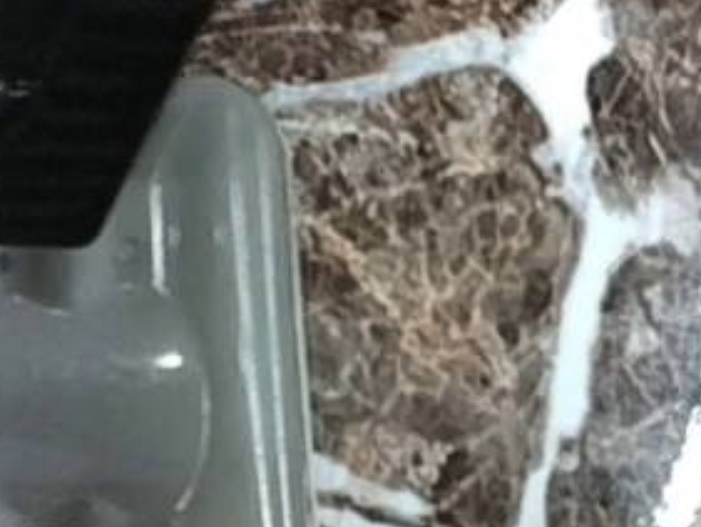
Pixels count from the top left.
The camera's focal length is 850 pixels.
The camera sees the point at 659,26 at a depth of 114 millimeters.
In this photo, of the point at 351,1 and the point at 269,190, the more distant one is the point at 351,1.
The depth of the point at 334,93 is 118 millimeters.
Looking through the camera, the point at 560,356 is about 112 millimeters away.
